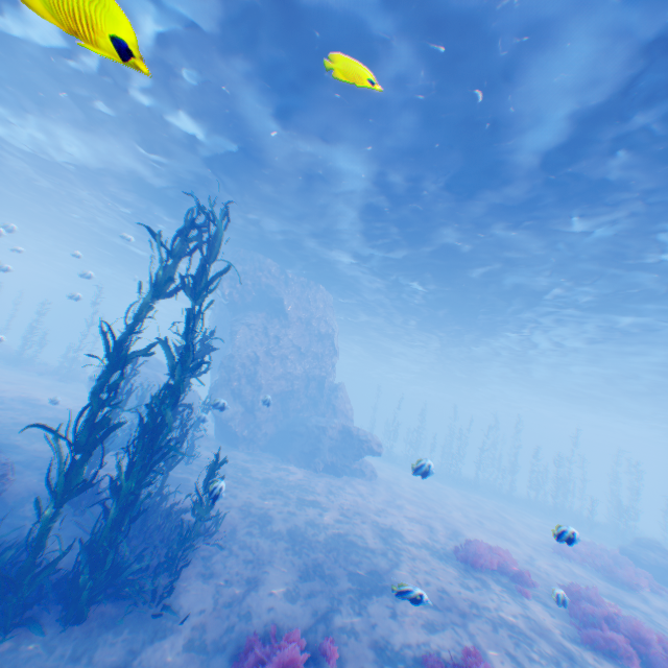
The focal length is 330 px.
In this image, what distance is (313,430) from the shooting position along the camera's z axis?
21.8 m

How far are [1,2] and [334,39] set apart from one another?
34.7ft

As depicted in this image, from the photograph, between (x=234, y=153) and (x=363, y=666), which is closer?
(x=363, y=666)

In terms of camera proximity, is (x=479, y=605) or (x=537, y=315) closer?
(x=479, y=605)

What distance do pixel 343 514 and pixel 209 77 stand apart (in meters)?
16.2

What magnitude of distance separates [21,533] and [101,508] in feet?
5.79

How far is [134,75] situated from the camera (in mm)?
11477

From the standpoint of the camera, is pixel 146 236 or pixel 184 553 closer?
pixel 184 553

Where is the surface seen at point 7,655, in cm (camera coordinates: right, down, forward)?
(-535, 528, 548)

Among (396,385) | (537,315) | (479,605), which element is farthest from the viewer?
(396,385)

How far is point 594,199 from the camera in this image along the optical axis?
36.6ft

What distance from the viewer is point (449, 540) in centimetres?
1380

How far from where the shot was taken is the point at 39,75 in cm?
1274

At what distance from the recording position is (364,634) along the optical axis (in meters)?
7.05

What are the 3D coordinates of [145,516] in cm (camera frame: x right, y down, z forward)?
(-483, 467, 857)

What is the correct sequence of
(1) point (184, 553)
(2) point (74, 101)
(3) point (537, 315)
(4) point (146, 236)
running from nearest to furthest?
(1) point (184, 553), (2) point (74, 101), (3) point (537, 315), (4) point (146, 236)

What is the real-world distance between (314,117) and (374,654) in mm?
14273

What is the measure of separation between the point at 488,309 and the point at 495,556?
1457cm

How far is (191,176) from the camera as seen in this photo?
16578mm

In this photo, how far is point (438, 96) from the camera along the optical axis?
9.23 m

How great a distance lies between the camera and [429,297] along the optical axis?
75.2 feet

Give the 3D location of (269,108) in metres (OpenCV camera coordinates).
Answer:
(-2.15, -7.58, 11.20)

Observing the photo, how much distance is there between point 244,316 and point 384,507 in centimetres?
1444
